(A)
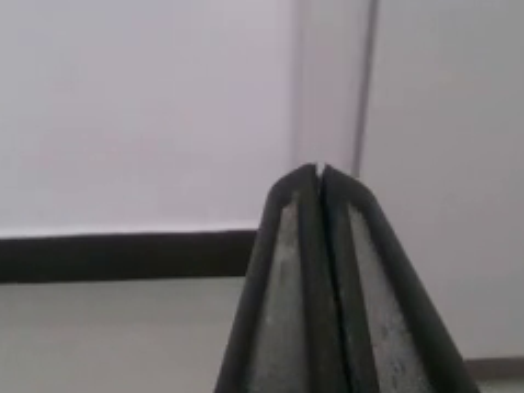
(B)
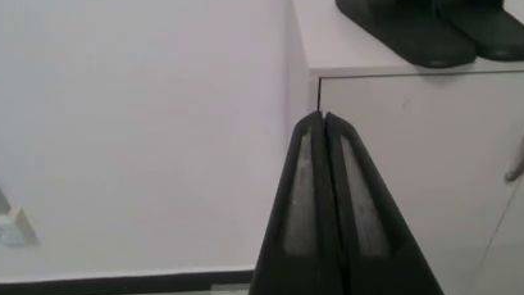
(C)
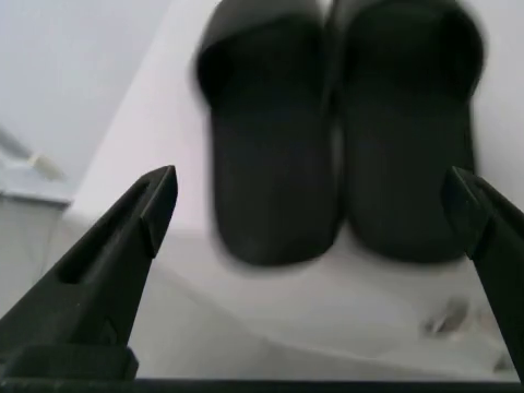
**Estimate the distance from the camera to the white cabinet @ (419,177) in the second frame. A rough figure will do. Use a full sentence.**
The distance from the camera to the white cabinet @ (419,177) in the second frame is 0.43 metres.

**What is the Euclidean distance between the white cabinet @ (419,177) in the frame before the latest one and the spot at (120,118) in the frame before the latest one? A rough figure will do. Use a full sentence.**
The segment joining the white cabinet @ (419,177) in the frame before the latest one and the spot at (120,118) in the frame before the latest one has a length of 0.48 metres.

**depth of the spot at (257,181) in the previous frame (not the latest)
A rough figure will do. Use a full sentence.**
The distance between the lens and the spot at (257,181) in the previous frame (not the latest) is 0.77 metres.

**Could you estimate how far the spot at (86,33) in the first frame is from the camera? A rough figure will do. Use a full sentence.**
The z-distance from the camera to the spot at (86,33) in the first frame is 0.67 metres.

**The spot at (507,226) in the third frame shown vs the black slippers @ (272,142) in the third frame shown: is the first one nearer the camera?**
Yes.

